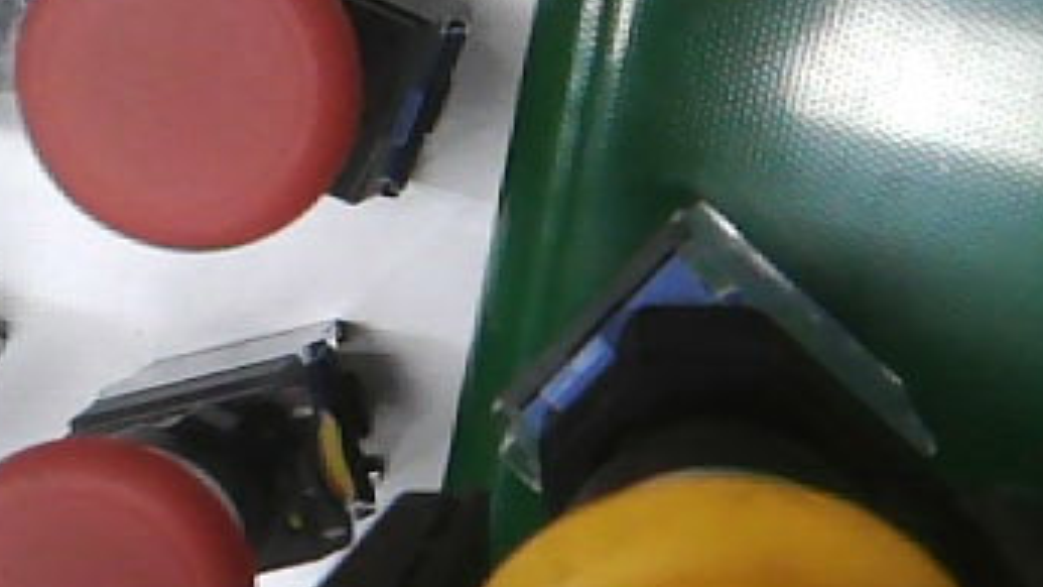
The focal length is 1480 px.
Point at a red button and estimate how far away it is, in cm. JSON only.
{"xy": [191, 62], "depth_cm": 16.4}
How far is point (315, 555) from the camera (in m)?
0.212
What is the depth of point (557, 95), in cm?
17.2
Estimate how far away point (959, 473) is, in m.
0.177
